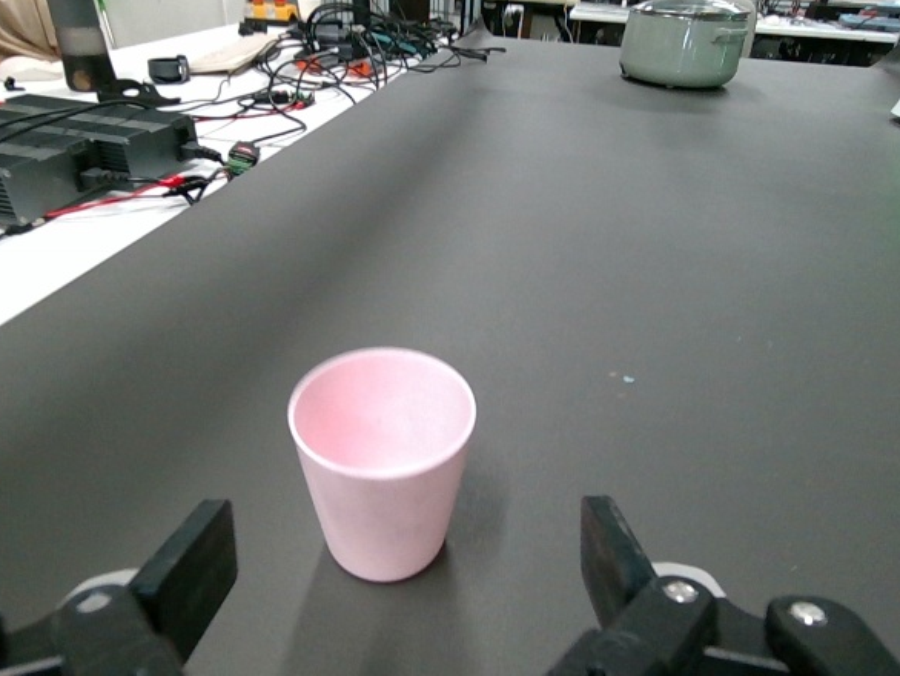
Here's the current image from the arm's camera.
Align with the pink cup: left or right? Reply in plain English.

Should be left.

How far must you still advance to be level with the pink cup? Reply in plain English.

Close to 119 mm.

